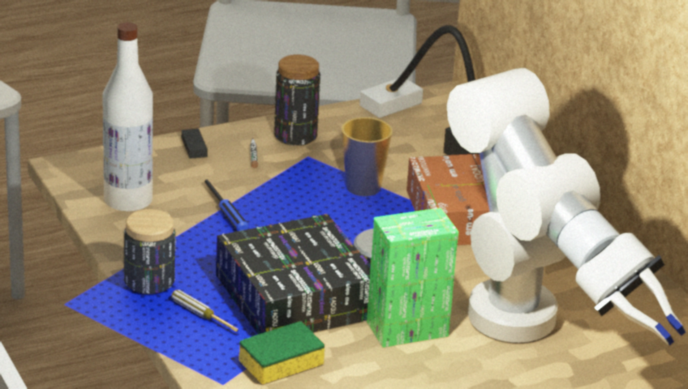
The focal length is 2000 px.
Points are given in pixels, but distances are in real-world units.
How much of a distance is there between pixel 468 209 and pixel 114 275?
547mm

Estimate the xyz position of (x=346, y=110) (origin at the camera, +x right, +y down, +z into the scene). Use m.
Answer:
(0.005, -0.144, 3.442)

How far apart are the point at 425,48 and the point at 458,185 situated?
11.10 inches

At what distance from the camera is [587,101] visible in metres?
3.16

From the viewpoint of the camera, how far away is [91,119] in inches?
186.91

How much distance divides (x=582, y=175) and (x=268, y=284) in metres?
0.47

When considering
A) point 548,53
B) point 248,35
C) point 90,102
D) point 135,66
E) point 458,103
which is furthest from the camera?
point 90,102

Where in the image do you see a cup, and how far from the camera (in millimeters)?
(365, 154), 3148 millimeters

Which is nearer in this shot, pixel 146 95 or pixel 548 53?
pixel 146 95

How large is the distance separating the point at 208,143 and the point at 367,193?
0.30 m

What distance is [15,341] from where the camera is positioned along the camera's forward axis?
3962mm

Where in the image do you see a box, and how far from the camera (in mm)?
(294, 275), 2862 mm

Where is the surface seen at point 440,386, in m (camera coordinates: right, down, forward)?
(0.133, 0.267, 2.772)

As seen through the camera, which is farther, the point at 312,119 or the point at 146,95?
the point at 312,119

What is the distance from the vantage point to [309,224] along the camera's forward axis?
9.779ft

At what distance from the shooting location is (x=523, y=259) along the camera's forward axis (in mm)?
2799

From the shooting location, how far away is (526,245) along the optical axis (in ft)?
9.17

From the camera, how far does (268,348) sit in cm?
276.9

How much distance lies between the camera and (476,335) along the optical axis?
9.456 ft
